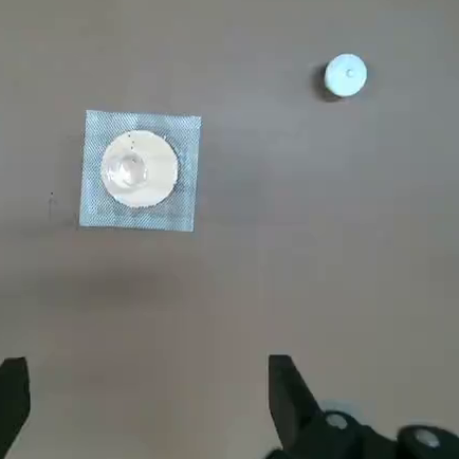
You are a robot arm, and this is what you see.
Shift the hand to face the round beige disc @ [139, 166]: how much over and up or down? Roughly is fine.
Correction is 1 inch left and 3 inches up.

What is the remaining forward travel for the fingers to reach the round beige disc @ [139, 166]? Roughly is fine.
About 12 inches along the axis.

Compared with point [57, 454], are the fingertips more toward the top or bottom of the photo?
The fingertips are nearer the top of the photo than point [57, 454].

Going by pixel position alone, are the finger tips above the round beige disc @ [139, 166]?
No.

